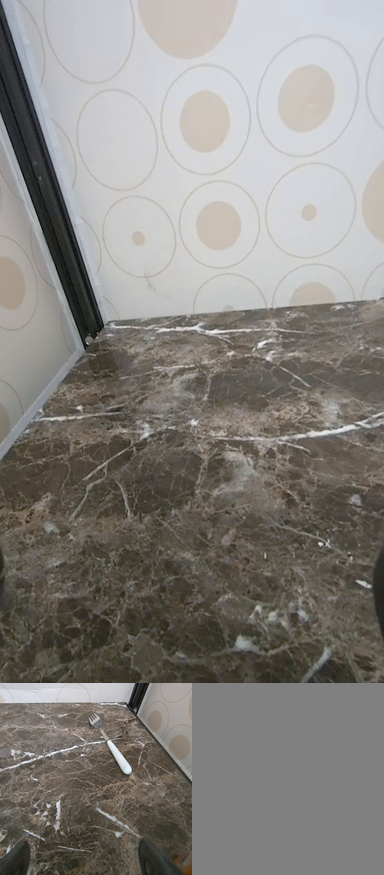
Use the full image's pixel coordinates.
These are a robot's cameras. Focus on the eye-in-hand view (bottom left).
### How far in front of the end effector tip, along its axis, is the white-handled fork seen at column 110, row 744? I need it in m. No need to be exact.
0.20 m

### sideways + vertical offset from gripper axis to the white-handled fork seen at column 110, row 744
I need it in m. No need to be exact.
right 0.06 m, up 0.01 m

